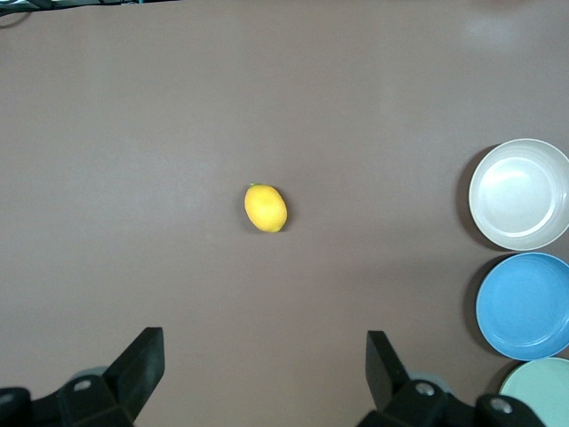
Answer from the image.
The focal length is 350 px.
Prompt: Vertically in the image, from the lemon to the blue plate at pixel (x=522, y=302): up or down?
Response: down

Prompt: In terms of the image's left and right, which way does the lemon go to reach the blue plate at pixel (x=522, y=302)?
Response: right

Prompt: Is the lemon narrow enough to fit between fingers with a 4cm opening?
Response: no

